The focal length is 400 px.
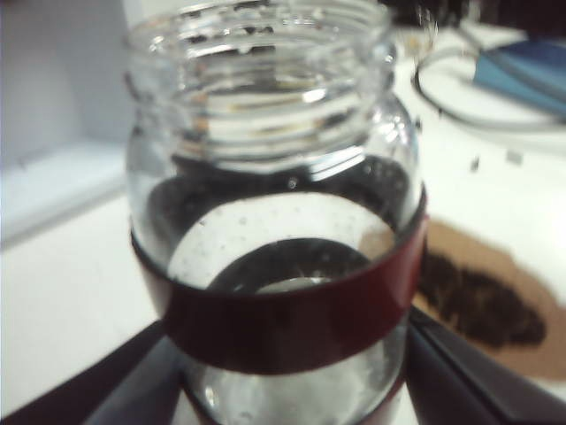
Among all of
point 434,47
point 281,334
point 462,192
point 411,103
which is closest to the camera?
point 281,334

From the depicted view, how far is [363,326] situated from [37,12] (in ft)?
0.84

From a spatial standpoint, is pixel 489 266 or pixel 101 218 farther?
pixel 101 218

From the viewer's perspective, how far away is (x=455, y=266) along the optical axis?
0.23m

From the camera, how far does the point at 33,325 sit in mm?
208

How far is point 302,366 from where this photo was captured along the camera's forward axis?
7.4 cm

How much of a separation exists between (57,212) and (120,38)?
11.5cm

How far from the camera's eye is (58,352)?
0.20 m

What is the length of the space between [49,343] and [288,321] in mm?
182

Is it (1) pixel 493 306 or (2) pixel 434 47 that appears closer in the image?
(1) pixel 493 306

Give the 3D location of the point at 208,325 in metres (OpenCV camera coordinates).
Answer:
(-0.015, 0.020, 0.071)

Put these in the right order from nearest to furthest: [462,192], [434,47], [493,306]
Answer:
[493,306], [462,192], [434,47]

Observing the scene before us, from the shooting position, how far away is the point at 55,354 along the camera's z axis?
0.20 metres

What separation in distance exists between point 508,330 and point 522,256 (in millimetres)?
57

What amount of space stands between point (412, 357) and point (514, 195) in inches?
9.09

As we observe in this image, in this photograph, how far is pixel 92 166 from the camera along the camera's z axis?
0.919 ft

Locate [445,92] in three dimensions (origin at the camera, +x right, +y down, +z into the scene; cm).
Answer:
(15.9, -12.4, 41.4)

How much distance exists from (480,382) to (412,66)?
44.8cm

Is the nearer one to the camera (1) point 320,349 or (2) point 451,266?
(1) point 320,349

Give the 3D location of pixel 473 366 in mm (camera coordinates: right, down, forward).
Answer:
(35, 29, 77)

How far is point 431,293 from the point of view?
0.693ft

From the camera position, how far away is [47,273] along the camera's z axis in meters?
0.23

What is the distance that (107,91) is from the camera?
25.9cm
